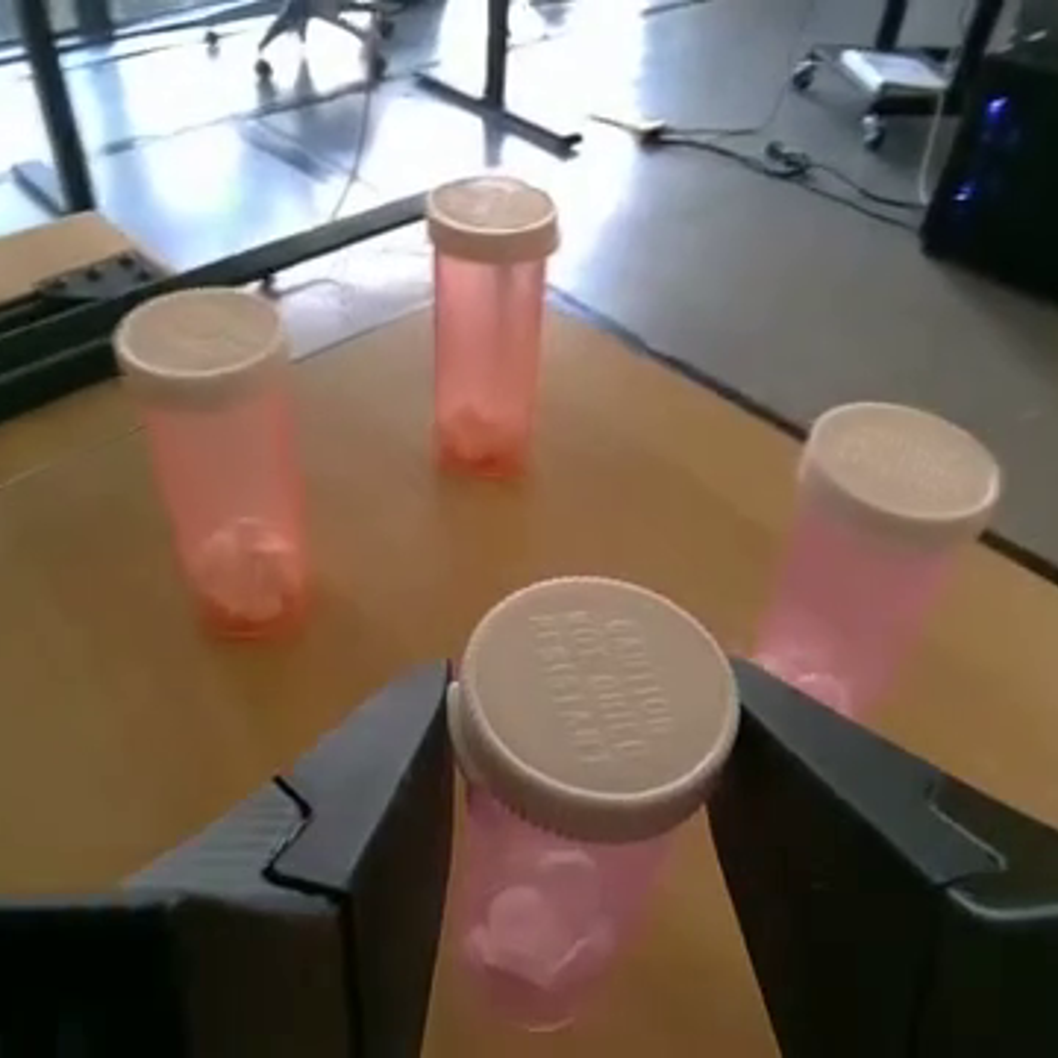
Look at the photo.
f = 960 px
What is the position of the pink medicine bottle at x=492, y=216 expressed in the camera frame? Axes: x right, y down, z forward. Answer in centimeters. -0.2, -6.1, 18.6
